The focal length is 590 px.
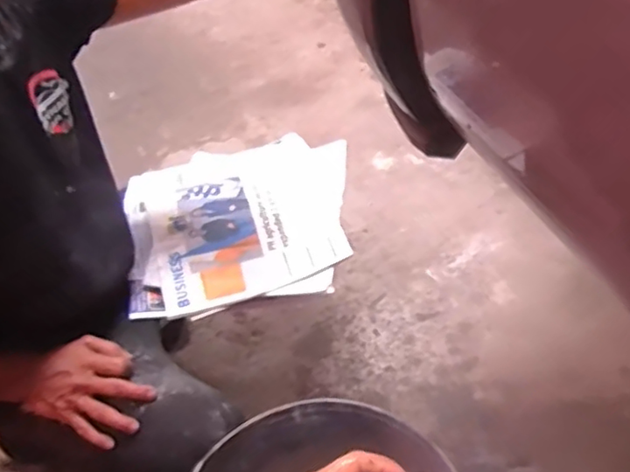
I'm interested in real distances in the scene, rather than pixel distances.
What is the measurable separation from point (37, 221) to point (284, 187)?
404mm

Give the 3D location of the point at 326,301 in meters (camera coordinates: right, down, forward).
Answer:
(0.025, 0.136, 1.220)

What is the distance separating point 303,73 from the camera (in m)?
1.90

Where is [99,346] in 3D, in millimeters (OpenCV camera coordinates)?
(-271, 140, 766)

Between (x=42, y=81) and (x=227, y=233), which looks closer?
(x=42, y=81)

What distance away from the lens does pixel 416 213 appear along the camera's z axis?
4.450 ft

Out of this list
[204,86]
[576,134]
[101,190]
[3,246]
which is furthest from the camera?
[204,86]

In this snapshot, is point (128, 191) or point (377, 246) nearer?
point (128, 191)

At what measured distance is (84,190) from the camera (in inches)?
31.17

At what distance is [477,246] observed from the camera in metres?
1.25

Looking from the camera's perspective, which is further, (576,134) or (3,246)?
(3,246)

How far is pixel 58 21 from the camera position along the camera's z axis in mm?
752

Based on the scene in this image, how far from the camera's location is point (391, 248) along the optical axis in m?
1.29

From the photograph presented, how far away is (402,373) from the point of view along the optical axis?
1059 mm

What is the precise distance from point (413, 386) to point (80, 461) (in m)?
0.54

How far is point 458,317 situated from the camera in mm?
1130

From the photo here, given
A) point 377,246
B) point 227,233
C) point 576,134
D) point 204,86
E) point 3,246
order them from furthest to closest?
point 204,86, point 377,246, point 227,233, point 3,246, point 576,134

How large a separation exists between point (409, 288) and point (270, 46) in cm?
117.5

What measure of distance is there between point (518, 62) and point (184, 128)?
1452mm

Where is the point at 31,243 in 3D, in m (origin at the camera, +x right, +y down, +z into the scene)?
(-0.332, 0.009, 0.719)

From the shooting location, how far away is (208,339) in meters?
1.17

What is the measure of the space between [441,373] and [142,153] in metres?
1.08

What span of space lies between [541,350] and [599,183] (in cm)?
75.9
